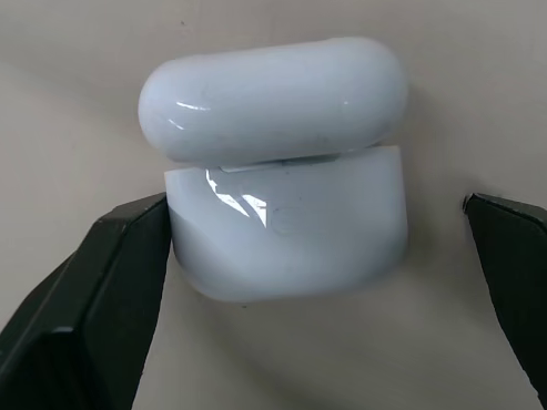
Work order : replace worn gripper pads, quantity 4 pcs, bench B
Q: Can you tell how far the spot at (x=239, y=306) is from the camera? Roughly is fine.
A: Roughly 97mm.
Q: Please tell me the depth of the white case located at (x=282, y=167) as seen from the camera. Roughly is fine.
A: Roughly 86mm.
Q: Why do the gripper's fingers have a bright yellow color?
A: The gripper's fingers aren't yellow; they are black or very dark.
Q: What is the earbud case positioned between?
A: The earbud case is between the two dark gripper fingers.
Q: In this image, which is closer: the spot at (x=251, y=103) or the spot at (x=88, y=145)?
A: The spot at (x=251, y=103).
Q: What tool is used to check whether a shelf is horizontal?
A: A spirit level
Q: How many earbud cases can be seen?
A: There is one earbud case.
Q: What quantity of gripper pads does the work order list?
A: 4 pcs
